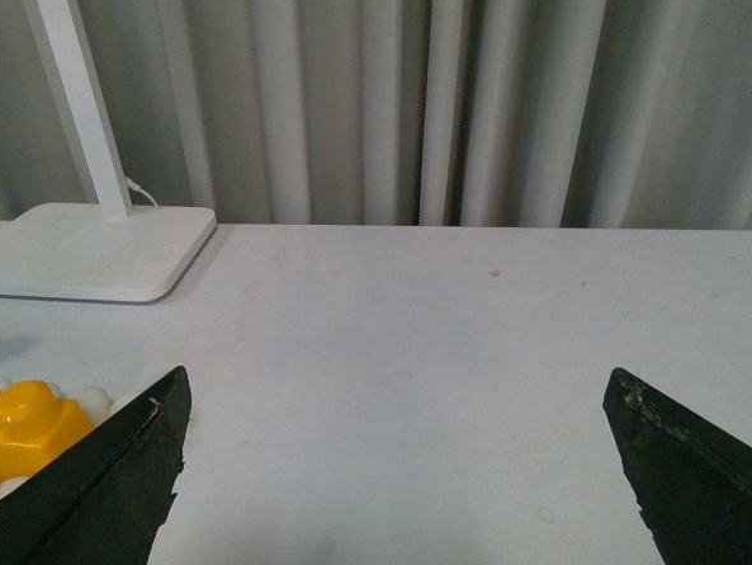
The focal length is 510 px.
### Work out how the tool tip must move in its own frame to touch the yellow block at (6,434). Use millimeters. Reply in plain English.
Estimate: 169 mm to the left, 117 mm down and 88 mm forward.

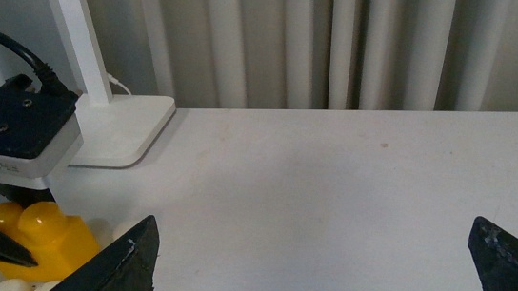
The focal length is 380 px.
### Work out how the tool tip must move in its own frame to touch the yellow block at (58,240). Use millimeters. Reply in plain English.
Estimate: 152 mm to the left, 112 mm down and 106 mm forward.

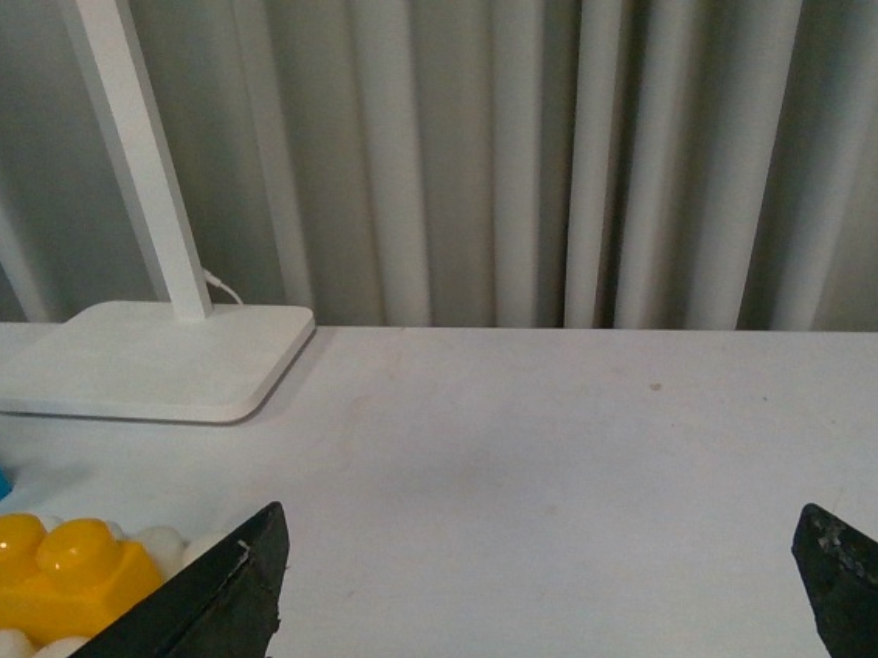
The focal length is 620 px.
### Work out how the tool tip must move in its own frame to touch the yellow block at (62,582). Use millimeters. Reply in plain English.
Estimate: 164 mm to the left, 111 mm down and 84 mm forward.

